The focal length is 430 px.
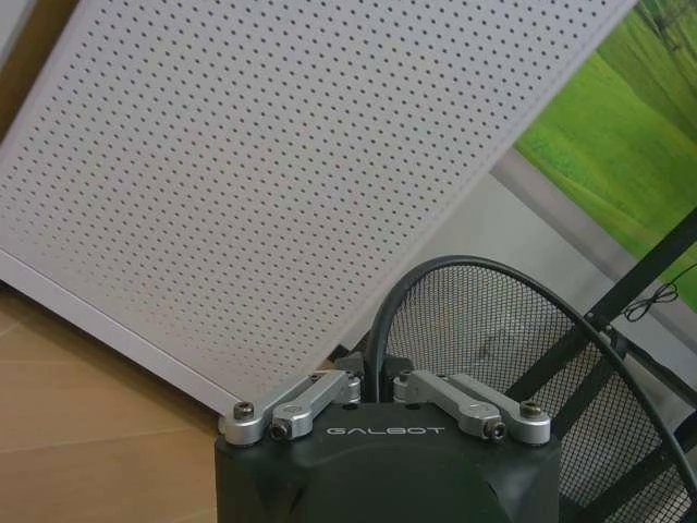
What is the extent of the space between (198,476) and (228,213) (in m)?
0.391

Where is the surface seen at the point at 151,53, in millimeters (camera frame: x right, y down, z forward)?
(-245, -264, 527)

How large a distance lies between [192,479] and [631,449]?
1.382m

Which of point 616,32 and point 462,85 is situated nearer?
point 462,85

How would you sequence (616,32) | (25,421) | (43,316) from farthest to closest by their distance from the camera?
1. (616,32)
2. (43,316)
3. (25,421)

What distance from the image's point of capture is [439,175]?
0.583 meters

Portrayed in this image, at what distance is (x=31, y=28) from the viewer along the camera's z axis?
55.3 centimetres

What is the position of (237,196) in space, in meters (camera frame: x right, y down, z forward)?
(-0.151, -0.095, 0.580)

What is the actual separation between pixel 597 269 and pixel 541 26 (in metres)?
0.841

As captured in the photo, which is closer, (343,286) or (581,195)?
(343,286)

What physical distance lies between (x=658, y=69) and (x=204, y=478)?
51.70 inches

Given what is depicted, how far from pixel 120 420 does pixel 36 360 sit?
0.145 m

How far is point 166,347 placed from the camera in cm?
64.0

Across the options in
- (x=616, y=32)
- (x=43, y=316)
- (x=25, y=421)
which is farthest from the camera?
(x=616, y=32)

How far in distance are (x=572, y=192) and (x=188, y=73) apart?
97.5cm

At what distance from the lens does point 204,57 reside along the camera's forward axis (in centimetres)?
53.0

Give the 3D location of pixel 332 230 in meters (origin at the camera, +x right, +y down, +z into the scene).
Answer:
(-0.023, -0.051, 0.599)

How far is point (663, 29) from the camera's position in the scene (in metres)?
1.006

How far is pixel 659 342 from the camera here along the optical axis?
4.090 ft

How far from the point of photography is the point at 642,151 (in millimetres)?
1086

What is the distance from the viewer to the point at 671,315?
122.2 cm

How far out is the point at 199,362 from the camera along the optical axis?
2.131 ft
